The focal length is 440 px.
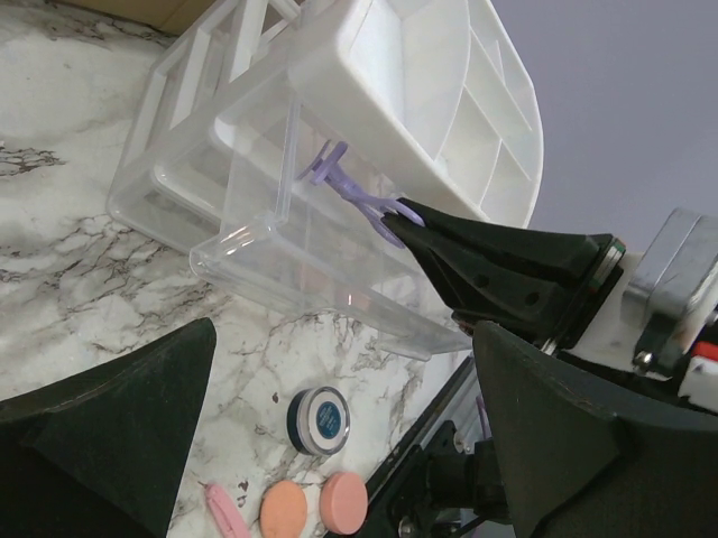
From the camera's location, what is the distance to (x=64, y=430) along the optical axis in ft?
0.246

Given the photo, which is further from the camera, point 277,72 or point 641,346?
point 277,72

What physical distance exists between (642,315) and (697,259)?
2.8 cm

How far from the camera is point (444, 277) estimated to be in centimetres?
28.2

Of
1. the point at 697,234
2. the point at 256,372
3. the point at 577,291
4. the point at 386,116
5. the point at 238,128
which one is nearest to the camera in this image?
the point at 697,234

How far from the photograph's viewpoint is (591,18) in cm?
60.8

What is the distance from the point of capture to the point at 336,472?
0.448m

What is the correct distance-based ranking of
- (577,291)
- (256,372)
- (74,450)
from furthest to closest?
1. (256,372)
2. (577,291)
3. (74,450)

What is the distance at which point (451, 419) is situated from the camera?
0.663 metres

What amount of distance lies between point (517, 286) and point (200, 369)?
0.515 feet

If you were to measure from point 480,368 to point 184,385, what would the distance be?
90 millimetres

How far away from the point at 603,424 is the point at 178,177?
292mm

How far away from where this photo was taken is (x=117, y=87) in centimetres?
36.2

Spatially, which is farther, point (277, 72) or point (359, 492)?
point (359, 492)

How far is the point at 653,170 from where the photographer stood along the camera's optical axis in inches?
24.44

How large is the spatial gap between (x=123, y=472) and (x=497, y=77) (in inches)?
13.58

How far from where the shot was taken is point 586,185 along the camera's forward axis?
0.667 m

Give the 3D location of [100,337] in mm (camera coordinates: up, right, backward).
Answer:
(-44, -182, -302)

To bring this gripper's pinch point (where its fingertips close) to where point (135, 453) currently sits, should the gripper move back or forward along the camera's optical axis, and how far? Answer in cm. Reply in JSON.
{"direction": "back", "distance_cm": 5.1}

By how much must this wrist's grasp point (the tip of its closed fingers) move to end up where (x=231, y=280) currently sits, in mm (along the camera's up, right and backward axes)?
(16, -62, -82)

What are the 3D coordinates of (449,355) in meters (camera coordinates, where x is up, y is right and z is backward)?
(-0.133, 0.141, -0.716)

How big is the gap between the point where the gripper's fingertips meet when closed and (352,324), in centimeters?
38.7

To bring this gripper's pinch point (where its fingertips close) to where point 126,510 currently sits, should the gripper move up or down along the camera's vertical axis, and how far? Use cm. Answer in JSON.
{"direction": "down", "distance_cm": 3.3}

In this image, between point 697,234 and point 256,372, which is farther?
point 256,372

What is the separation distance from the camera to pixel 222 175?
0.956 feet

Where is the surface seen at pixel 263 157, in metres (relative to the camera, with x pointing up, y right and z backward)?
(0.073, -0.062, -0.272)

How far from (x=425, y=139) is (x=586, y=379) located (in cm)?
21.1
